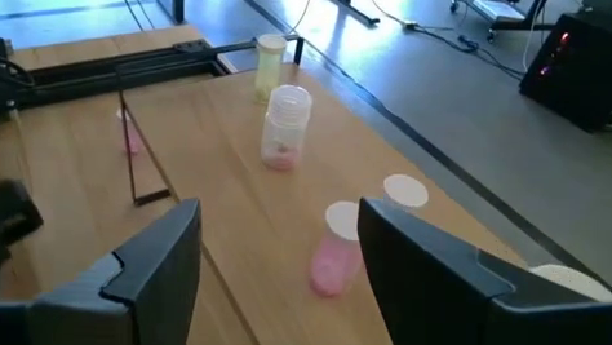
If the gripper were to line up with the white cap at pixel (344,211), would it shift left or right? Reply in plain English.
My answer: right.
How much further along its pointing direction must the tool tip go to reach the level of the pink bottle at pixel (337,256)? Reply in plain English.
Around 3.9 inches forward.
What move in the plane at right angles to the fingers makes the tool tip face the pink bottle at pixel (337,256) head-on? Reply in plain English.
1.5 inches to the right and 3.3 inches down, then it's aligned.
How far is the white cap at pixel (344,211) beyond where the jaws currently end, along the gripper axis? Reply in plain English.
4.3 inches.
